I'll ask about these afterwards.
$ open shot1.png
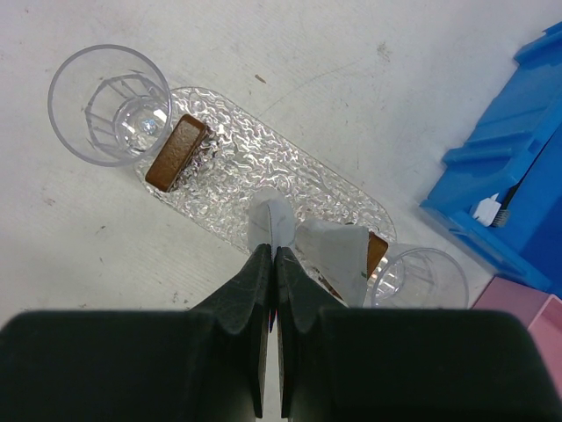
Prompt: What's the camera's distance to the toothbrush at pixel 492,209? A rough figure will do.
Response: 35cm.

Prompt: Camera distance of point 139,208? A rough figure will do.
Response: 33cm.

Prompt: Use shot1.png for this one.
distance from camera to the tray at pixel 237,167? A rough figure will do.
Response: 34cm.

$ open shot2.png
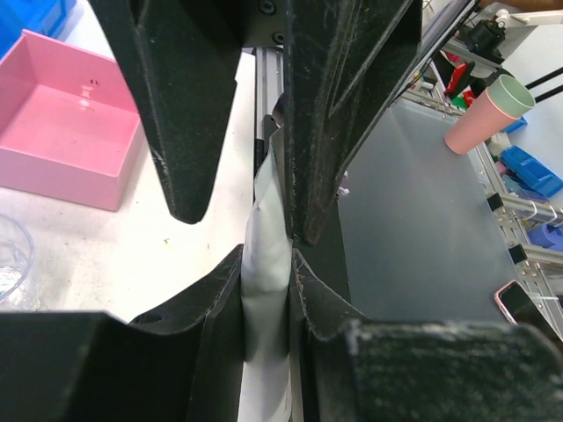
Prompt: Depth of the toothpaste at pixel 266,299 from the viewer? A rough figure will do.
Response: 10cm.

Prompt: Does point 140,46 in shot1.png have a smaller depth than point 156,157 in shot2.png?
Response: No.

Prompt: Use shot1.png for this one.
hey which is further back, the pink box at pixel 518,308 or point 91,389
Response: The pink box at pixel 518,308.

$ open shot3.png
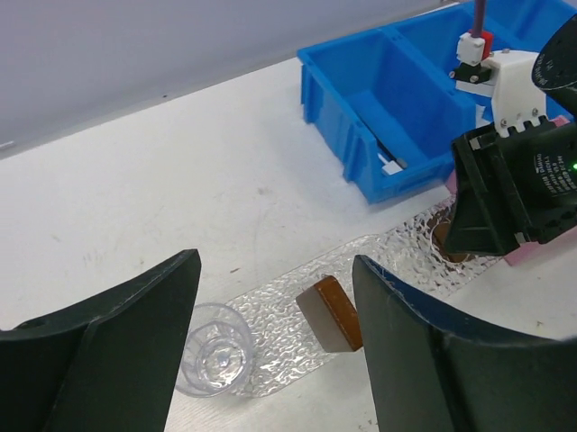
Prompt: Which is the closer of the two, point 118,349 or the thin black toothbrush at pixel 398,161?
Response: Point 118,349.

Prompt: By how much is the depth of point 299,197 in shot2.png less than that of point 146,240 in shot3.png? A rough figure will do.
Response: 38cm.

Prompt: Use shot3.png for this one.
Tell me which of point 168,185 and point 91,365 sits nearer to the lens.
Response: Point 91,365.

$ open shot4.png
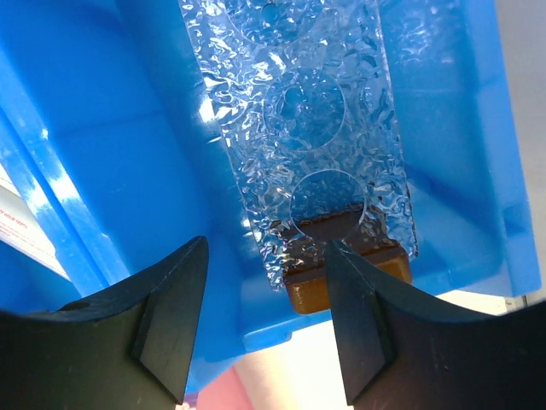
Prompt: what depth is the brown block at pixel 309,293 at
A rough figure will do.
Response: 16cm.

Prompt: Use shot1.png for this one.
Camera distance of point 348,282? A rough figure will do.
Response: 20cm.

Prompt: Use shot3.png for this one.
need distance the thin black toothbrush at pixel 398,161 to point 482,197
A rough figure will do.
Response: 26cm.

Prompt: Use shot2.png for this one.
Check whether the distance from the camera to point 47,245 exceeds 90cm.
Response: No.

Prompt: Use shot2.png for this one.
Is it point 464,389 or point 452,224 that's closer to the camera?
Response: Point 464,389.

